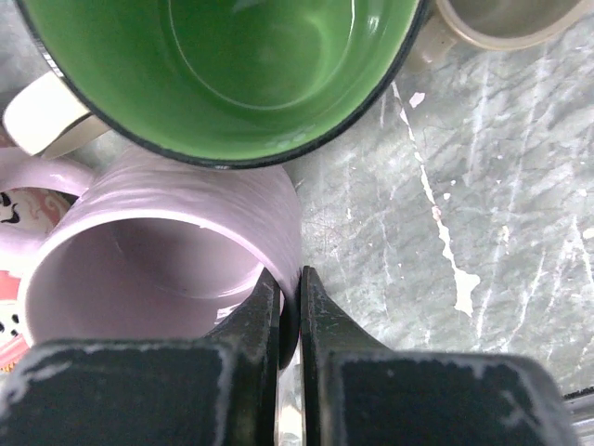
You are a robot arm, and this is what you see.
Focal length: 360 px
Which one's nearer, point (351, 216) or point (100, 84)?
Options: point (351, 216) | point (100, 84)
point (100, 84)

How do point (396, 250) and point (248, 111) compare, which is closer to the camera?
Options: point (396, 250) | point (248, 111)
point (248, 111)

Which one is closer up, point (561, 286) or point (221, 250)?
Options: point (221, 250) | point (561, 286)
point (221, 250)

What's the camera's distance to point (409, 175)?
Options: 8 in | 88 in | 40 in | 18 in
8 in

